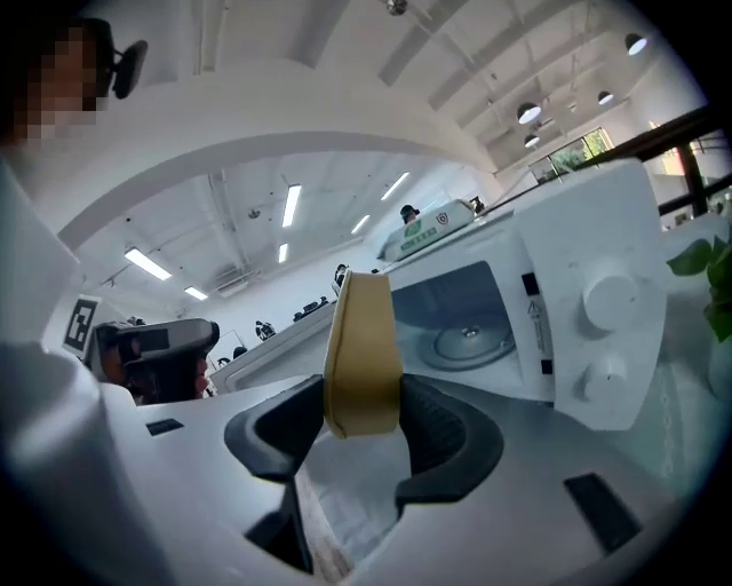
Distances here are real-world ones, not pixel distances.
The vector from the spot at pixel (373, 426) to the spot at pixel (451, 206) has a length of 0.32 meters.
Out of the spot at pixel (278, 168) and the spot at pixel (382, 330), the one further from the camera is the spot at pixel (278, 168).
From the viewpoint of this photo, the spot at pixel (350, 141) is 1.27 meters away.
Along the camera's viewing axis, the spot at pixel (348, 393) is 0.09 meters out.
